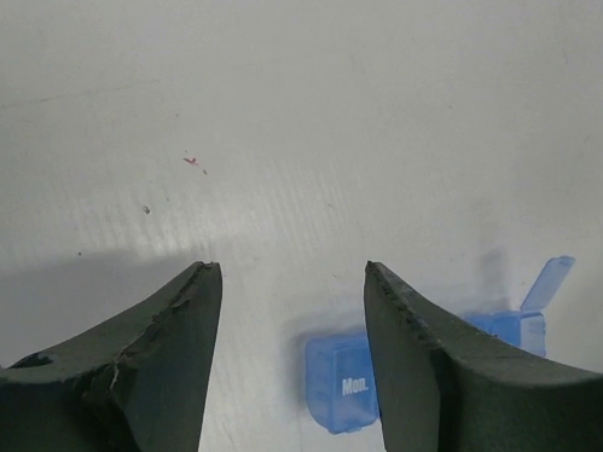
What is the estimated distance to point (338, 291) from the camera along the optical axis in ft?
0.768

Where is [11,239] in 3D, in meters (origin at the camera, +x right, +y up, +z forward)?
(-0.098, -0.005, 0.157)

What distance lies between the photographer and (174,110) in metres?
0.189

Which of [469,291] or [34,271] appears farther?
[469,291]

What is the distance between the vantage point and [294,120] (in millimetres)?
221

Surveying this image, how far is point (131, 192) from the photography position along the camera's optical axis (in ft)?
0.589

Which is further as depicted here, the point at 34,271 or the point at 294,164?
the point at 294,164

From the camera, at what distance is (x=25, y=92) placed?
0.160 meters

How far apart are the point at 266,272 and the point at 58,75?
0.113 meters

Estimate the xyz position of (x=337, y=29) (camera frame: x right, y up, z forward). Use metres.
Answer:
(0.018, 0.099, 0.236)

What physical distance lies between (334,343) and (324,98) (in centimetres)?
11.6

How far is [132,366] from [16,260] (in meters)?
0.113

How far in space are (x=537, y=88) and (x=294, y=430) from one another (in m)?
0.281

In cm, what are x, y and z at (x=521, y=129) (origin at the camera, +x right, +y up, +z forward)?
(15.0, 6.6, 32.4)

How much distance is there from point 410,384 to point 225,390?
13.1 centimetres

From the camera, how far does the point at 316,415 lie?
212 mm

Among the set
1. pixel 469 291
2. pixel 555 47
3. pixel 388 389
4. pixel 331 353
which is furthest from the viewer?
pixel 555 47

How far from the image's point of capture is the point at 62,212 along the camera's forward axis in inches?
6.54

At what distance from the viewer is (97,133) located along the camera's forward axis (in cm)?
17.3

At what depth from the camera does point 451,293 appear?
0.281m

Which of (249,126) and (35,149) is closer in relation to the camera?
(35,149)

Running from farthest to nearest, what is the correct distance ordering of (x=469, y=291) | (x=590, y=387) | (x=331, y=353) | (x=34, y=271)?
1. (x=469, y=291)
2. (x=331, y=353)
3. (x=34, y=271)
4. (x=590, y=387)
